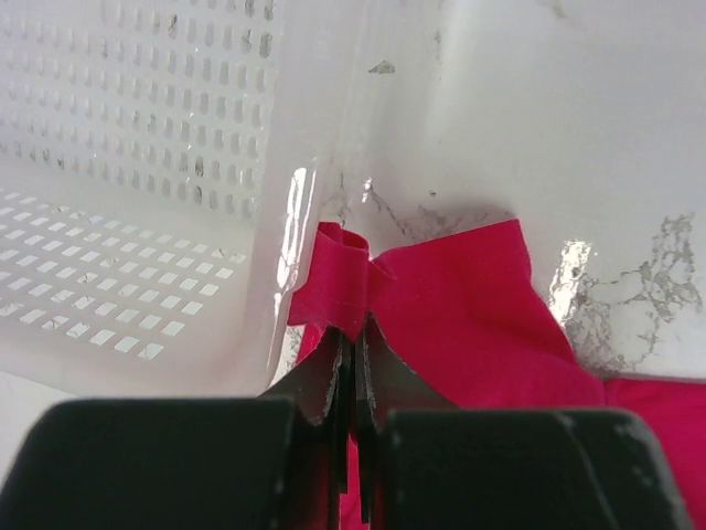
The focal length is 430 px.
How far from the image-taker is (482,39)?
0.186 meters

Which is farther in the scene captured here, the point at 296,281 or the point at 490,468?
the point at 296,281

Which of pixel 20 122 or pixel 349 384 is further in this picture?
pixel 20 122

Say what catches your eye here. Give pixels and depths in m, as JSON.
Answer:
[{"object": "crimson t-shirt", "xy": [462, 299], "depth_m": 0.210}]

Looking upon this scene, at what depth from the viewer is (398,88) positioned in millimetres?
199

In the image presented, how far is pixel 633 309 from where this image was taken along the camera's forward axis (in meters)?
0.207

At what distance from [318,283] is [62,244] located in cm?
15.3

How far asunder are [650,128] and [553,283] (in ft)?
0.258

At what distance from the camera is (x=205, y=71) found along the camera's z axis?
0.213 m

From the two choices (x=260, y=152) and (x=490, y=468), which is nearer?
(x=490, y=468)

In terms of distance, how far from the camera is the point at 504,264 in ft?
0.667

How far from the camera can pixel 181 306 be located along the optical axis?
0.185 meters

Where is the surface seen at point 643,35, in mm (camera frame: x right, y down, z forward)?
(116, -94, 174)

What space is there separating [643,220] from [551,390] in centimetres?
8.9

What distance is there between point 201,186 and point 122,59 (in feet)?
0.244

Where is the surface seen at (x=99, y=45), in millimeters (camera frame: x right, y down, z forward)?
(-134, -114, 221)

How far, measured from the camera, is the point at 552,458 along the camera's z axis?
0.031 metres

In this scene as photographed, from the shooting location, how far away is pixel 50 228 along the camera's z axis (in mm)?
218
